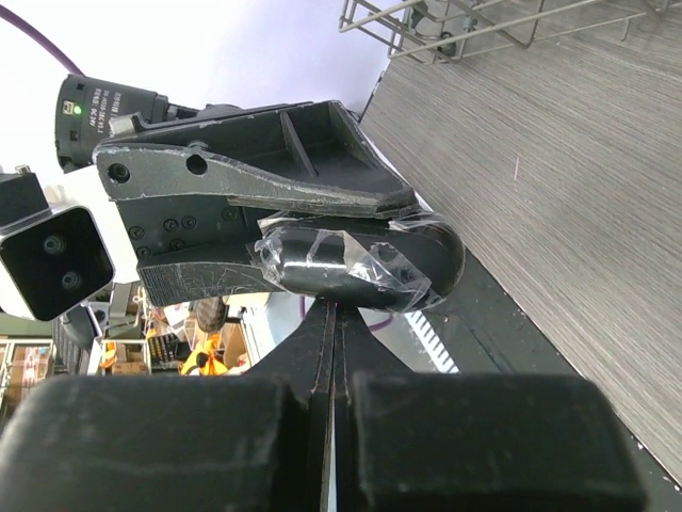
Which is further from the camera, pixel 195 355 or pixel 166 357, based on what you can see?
pixel 166 357

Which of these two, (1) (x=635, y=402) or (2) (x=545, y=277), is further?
(2) (x=545, y=277)

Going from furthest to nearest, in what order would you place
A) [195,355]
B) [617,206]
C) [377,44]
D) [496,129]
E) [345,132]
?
[195,355] > [377,44] > [496,129] > [617,206] > [345,132]

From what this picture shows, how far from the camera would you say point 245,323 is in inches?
40.48

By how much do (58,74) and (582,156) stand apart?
2.139ft

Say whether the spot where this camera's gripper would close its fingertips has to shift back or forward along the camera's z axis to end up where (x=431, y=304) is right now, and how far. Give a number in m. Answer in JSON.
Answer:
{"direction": "back", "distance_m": 0.029}

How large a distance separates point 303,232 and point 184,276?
0.080 m

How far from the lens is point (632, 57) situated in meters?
0.347

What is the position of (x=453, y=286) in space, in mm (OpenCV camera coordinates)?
(33, 9, 123)

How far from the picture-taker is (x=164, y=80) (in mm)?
617

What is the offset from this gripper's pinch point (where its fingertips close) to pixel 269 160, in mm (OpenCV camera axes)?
(-28, -58, 25)

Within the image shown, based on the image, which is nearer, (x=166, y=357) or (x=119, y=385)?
(x=119, y=385)

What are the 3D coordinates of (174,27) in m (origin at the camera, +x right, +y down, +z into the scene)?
(-0.235, -0.318, 0.576)

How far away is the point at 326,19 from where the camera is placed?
638 mm

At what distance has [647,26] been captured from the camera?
1.118 ft

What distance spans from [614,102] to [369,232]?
348 mm

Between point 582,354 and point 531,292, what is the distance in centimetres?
7.1

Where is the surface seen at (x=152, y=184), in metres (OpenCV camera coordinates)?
(-0.074, -0.028, 0.162)

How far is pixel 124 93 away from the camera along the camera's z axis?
0.762ft

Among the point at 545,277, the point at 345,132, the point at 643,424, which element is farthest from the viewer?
the point at 545,277

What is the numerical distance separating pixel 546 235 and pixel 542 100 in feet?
0.447

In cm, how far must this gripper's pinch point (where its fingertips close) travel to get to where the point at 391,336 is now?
43.2

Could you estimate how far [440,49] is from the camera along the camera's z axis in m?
0.507

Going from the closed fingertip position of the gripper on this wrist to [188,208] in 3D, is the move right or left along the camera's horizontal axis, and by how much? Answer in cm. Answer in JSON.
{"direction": "left", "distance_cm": 6.6}

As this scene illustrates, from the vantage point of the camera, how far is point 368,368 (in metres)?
0.081

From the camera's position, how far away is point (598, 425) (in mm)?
32

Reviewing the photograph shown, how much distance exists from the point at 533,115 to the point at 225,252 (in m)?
0.368
